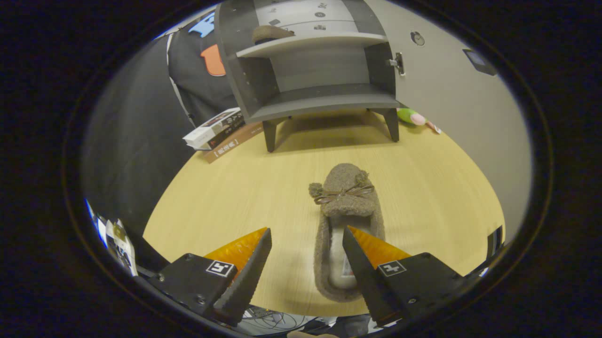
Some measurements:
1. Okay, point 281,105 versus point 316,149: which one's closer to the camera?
point 281,105
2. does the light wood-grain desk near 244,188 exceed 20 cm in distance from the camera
Yes
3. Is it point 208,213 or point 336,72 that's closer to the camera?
point 208,213
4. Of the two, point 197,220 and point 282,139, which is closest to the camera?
point 197,220
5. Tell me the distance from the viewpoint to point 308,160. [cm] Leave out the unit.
34.3
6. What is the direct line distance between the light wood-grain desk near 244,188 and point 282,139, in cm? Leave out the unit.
21.2
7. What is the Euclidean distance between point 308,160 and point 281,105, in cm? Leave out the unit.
15.8
